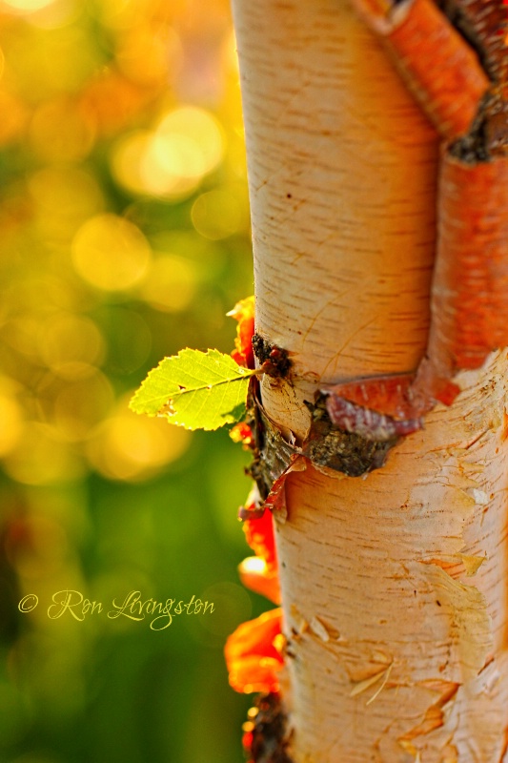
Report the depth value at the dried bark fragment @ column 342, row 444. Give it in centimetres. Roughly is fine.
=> 27 centimetres.
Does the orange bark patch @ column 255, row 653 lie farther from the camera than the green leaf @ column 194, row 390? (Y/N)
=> Y.
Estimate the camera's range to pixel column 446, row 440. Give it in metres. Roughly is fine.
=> 0.27 metres.
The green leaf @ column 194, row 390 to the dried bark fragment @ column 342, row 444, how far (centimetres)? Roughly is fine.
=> 5 centimetres.
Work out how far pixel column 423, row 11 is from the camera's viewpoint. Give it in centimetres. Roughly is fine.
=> 22 centimetres.
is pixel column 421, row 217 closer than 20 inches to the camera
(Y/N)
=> Y.
